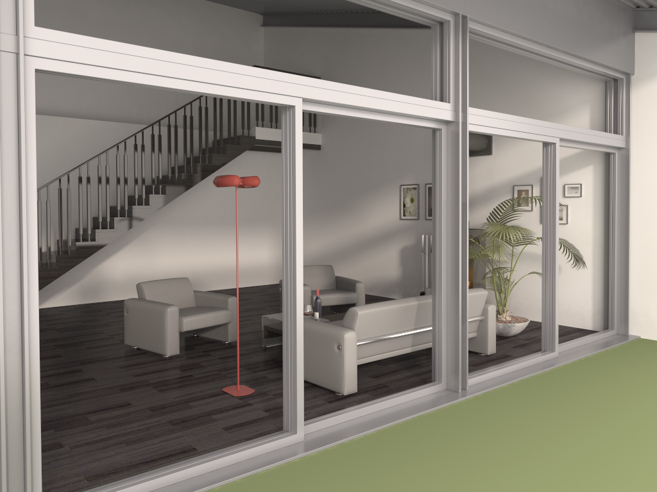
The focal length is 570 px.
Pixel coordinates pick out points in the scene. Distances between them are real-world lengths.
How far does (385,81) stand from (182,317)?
5.71 meters

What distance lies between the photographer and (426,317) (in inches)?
206

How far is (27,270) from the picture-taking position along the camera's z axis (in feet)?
8.41

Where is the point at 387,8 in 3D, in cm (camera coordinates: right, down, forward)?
(44, -162, 426)

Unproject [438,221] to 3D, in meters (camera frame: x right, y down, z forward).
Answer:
(0.90, -0.02, 4.67)

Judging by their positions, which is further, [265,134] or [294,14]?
[294,14]

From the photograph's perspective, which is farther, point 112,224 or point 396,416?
point 112,224

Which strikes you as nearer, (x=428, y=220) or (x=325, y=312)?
(x=325, y=312)

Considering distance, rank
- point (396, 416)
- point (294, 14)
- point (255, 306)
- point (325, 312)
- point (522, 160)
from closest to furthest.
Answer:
1. point (396, 416)
2. point (522, 160)
3. point (325, 312)
4. point (255, 306)
5. point (294, 14)

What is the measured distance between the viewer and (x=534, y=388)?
4776 millimetres

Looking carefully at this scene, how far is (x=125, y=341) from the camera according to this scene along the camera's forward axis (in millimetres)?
6260

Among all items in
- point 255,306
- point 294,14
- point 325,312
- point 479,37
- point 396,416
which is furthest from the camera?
point 294,14

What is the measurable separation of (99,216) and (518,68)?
6350 millimetres

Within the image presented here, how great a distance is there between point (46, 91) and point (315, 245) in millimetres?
5544

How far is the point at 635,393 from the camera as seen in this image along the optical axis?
15.3 feet

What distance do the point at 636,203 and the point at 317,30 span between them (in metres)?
6.86

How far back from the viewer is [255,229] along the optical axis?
11.3 meters

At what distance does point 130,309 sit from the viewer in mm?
6165

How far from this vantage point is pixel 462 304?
4684 millimetres

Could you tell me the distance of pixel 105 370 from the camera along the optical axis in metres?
5.36

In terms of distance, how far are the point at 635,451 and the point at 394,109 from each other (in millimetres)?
2729

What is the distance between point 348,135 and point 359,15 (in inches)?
83.8

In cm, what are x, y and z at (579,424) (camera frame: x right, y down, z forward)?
(175, 140, 397)
